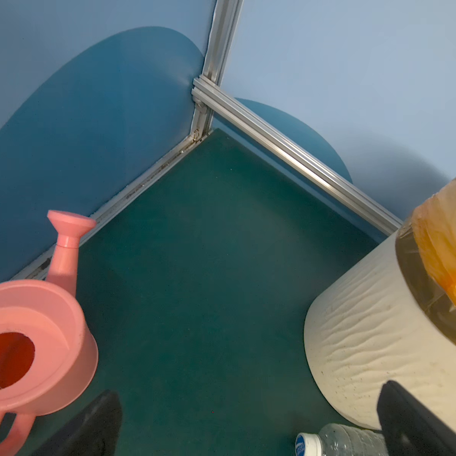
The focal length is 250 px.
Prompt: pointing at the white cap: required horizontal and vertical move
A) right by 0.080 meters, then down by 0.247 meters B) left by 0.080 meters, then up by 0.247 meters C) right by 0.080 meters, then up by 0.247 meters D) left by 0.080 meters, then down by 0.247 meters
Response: A

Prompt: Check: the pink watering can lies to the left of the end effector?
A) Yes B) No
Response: A

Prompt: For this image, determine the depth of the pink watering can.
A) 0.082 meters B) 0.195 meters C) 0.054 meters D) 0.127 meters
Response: B

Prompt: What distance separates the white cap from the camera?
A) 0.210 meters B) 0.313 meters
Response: B

